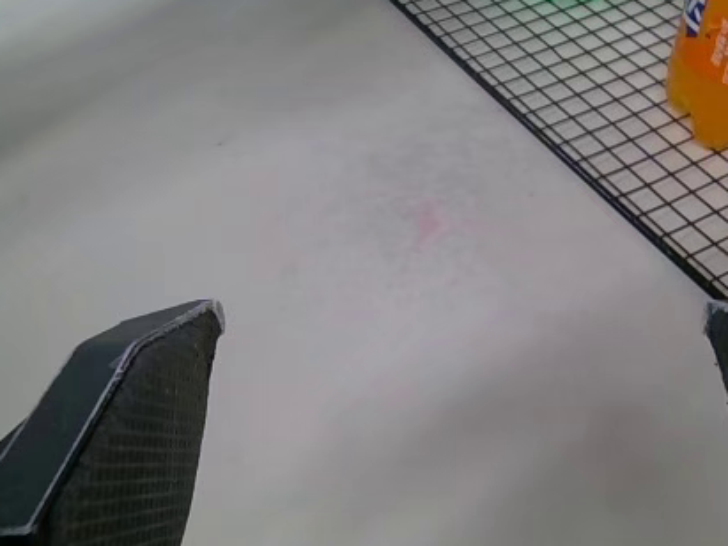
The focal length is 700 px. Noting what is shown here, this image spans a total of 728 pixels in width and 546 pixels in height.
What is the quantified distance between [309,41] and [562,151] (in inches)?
5.83

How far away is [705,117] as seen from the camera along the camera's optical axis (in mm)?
268

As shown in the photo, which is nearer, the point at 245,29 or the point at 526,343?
the point at 526,343

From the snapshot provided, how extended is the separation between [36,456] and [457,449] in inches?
6.24

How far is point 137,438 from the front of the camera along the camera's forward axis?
2.88 inches

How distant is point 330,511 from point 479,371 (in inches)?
2.52

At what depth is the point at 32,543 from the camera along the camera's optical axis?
0.057 meters

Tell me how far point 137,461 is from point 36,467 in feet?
0.039

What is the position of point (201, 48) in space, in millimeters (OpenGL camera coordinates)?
(-83, 116, -367)

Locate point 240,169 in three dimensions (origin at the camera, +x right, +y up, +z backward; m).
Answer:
(-0.053, 0.044, -0.305)

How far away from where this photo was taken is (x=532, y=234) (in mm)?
261

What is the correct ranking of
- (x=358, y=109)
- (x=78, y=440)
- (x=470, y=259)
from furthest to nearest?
(x=358, y=109), (x=470, y=259), (x=78, y=440)

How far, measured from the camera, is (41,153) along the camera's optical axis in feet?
1.073

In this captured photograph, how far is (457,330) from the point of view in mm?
237

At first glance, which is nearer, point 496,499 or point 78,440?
point 78,440

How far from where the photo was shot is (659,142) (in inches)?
11.27

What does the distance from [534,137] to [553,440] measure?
5.71 inches

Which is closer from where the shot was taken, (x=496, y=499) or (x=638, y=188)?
(x=496, y=499)

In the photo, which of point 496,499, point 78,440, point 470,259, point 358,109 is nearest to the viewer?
point 78,440

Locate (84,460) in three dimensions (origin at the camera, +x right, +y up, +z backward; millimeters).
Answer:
(-25, -17, -64)

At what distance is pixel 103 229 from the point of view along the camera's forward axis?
29.0cm

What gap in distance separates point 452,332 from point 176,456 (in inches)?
6.38

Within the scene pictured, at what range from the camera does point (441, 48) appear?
13.59 inches
